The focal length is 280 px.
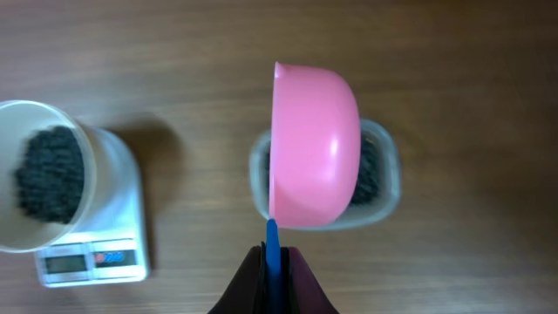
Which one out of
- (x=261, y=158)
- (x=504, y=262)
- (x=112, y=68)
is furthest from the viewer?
(x=112, y=68)

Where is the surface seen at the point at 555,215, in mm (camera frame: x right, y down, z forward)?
(362, 76, 363)

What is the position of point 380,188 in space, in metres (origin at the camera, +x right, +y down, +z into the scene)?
(0.122, 0.038, 0.330)

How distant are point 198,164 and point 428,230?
327 millimetres

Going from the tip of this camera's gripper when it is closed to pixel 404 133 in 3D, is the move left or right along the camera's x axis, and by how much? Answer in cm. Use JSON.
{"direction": "right", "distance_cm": 17.3}

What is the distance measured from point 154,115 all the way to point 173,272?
226 millimetres

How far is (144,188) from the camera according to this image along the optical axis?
0.405m

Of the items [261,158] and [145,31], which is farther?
[145,31]

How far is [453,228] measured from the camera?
372mm

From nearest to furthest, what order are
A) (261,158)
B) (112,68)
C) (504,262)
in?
1. (261,158)
2. (504,262)
3. (112,68)

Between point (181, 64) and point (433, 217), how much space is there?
0.409 m

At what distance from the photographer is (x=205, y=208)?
39.8cm

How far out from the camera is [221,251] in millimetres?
395

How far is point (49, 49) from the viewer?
1.388 feet

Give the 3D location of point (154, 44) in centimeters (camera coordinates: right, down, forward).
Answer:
(-17.7, -16.3, 41.0)

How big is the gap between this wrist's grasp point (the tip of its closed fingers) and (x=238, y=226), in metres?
0.310

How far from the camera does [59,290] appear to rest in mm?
411

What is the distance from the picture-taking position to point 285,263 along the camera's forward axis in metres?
0.081

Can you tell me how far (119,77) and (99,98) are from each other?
4.3 cm

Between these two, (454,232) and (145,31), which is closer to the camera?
(454,232)

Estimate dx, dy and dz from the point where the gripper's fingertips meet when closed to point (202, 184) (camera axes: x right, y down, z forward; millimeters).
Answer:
(-103, 4, 305)

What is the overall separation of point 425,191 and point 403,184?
3.0 cm

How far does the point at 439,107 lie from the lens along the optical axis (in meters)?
0.378

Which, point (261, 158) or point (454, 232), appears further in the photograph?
point (454, 232)

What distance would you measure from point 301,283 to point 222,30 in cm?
40.5

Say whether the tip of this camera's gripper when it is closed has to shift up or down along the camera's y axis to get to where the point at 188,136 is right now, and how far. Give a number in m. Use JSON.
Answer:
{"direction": "up", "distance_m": 0.064}

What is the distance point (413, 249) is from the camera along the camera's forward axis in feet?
1.233
